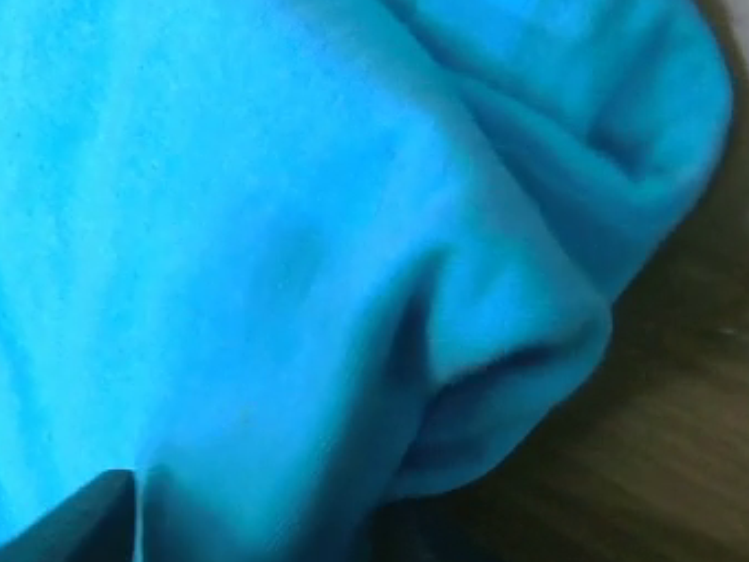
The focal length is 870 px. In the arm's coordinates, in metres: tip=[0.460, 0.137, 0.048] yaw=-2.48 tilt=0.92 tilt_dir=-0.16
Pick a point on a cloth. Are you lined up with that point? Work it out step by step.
Cloth: at (239, 168)
Going straight down, the gripper lands at: (249, 484)
Error right in the picture ≈ 0.008 m
Error up in the picture ≈ 0.053 m
Picture right, in the arm's axes = (cos(yaw), sin(yaw)) = (cos(-2.48), sin(-2.48)) = (-0.789, -0.614)
Picture up, in the arm's axes = (-sin(yaw), cos(yaw)) = (0.614, -0.789)
Move = error right · picture right + error up · picture up = 0.008 · (-0.789, -0.614) + 0.053 · (0.614, -0.789) = (0.026, -0.047) m
Target = tip + move = (0.460, 0.137) + (0.026, -0.047) = (0.486, 0.090) m
Length of the move = √(0.026² + (-0.047)²) = 0.054 m
Lined up (within 0.02 m)? 0.054 ≥ 0.02, so no
